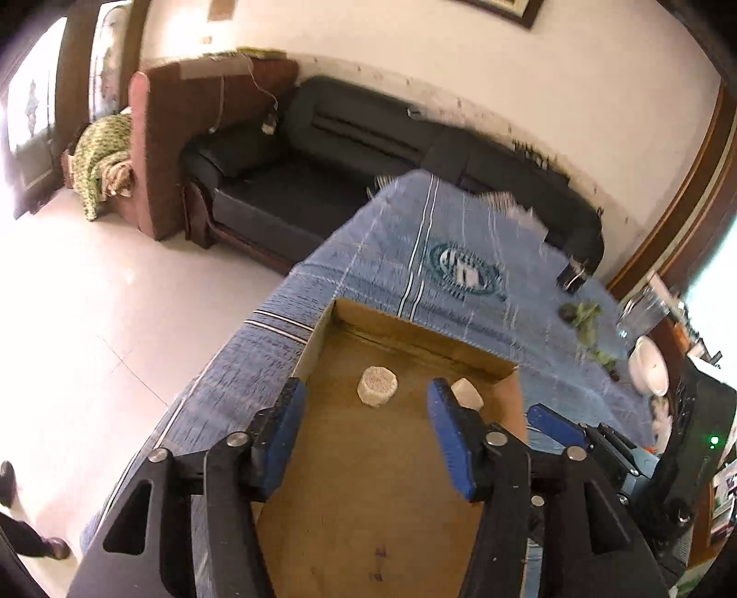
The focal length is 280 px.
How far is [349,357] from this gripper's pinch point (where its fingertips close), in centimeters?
12.4

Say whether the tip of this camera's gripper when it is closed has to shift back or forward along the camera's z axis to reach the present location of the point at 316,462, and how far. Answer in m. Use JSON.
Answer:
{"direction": "forward", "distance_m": 0.053}

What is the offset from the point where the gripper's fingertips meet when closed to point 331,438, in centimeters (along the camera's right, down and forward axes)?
(-2.7, 6.4, 6.9)

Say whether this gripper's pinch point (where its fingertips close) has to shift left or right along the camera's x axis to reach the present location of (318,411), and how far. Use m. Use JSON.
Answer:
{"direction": "left", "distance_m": 0.038}

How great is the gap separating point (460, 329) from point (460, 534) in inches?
8.98

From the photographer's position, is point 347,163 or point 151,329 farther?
point 347,163

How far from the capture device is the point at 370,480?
186mm

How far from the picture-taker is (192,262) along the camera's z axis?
3.875 feet

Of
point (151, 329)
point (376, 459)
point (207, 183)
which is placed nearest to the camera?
point (376, 459)

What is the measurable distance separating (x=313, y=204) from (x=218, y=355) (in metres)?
0.97

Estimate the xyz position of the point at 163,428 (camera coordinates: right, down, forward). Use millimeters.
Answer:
(-155, 90, 160)

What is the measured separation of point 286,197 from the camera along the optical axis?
1.05 metres

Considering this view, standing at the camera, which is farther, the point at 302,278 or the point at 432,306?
the point at 432,306

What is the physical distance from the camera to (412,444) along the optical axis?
0.22 meters

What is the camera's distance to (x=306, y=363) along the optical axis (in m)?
0.21

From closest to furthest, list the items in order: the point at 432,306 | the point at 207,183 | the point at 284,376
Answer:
the point at 284,376, the point at 432,306, the point at 207,183

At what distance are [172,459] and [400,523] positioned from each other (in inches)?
6.93

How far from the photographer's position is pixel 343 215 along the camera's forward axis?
1078 millimetres

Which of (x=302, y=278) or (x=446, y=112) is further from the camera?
(x=446, y=112)

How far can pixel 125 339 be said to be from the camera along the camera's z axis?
847 mm

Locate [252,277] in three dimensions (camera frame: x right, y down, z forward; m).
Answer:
(-0.528, -0.149, 1.226)

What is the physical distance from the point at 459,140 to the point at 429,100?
35.6cm

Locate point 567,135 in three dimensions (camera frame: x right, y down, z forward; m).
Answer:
(1.062, -0.919, 1.001)

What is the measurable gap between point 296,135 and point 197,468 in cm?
152.9

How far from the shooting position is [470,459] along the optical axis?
0.221 ft

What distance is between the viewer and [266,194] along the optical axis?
3.382 ft

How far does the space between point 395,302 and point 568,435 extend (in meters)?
0.22
